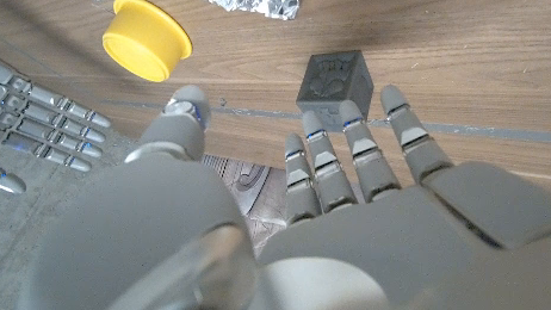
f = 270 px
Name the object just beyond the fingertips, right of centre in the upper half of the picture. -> A dark grey block with a raised design
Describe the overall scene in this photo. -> A grey robotic hand reaches over a wood-grain surface, with the fingers of another robotic hand visible at the left. On the surface are a yellow round container, a dark grey block with a raised design, and a piece of crinkled silvery material at the top edge.
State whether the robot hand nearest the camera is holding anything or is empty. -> The nearest robot hand is empty, with its fingers extended.
Who's farther from the camera here, the small dark cube at (334, 80) or the spot at pixel (13, 261)? -> The spot at pixel (13, 261)
